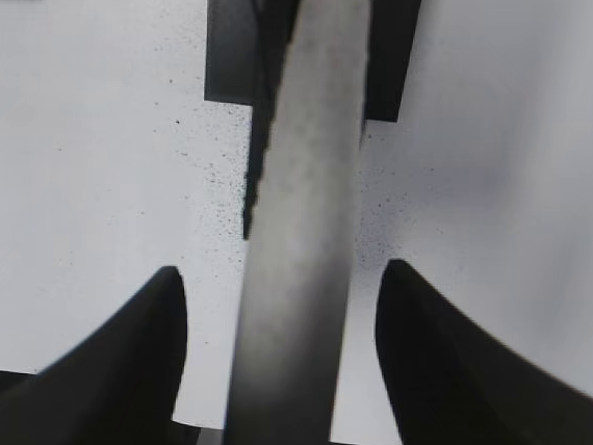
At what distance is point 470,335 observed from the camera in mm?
88

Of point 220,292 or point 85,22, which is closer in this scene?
point 85,22

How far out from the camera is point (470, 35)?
0.640 ft

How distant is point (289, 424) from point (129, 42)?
16.9 centimetres

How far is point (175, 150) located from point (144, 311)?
5.32 inches

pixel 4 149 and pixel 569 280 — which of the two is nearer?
pixel 4 149

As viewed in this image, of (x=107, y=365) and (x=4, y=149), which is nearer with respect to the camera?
(x=107, y=365)

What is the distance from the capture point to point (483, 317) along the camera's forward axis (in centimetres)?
25.3

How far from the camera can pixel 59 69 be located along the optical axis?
0.204 meters

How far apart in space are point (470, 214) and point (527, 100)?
5.3 centimetres

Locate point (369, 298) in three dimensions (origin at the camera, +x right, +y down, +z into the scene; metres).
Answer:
(0.036, 0.037, 0.250)

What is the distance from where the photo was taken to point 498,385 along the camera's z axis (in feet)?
0.241

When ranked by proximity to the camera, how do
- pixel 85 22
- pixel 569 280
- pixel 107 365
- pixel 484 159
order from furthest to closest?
pixel 569 280
pixel 484 159
pixel 85 22
pixel 107 365

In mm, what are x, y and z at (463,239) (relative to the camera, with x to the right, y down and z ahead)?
(76, 8, 235)

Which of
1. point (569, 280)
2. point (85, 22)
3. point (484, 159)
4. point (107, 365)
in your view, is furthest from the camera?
point (569, 280)

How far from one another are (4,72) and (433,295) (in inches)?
7.64

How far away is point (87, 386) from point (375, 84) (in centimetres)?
16.1

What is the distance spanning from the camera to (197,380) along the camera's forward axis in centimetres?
27.6

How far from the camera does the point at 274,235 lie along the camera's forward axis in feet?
0.247

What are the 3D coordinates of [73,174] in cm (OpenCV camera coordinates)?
(-9.9, -2.1, 22.5)

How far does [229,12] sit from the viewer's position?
189mm

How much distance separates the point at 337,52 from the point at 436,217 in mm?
174

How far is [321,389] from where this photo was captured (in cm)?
8.4
